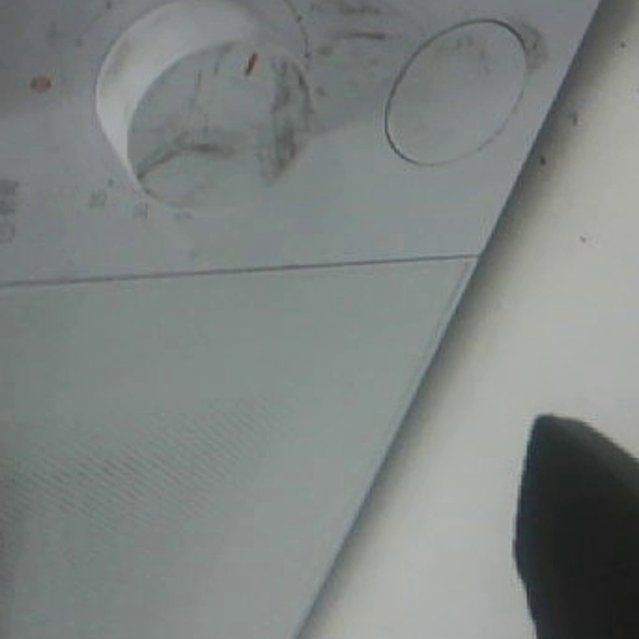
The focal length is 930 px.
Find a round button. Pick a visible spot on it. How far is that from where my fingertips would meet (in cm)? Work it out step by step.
Where the fingertips would meet: at (255, 485), depth ~ 12.0 cm
Round button: at (460, 90), depth ~ 20.2 cm
Forward = object depth - fingertip depth = 20.2 - 12.0 = 8.2 cm
Right of the fingertips ~ 4.4 cm
Down from the fingertips ~ -6.4 cm
Total distance = sqrt(forward**2 + right**2 + down**2) = sqrt(8.2**2 + 4.4**2 + (-6.4)**2) = 11.3 cm
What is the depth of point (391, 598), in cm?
30.9
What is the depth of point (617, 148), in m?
0.22
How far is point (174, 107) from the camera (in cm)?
15.6
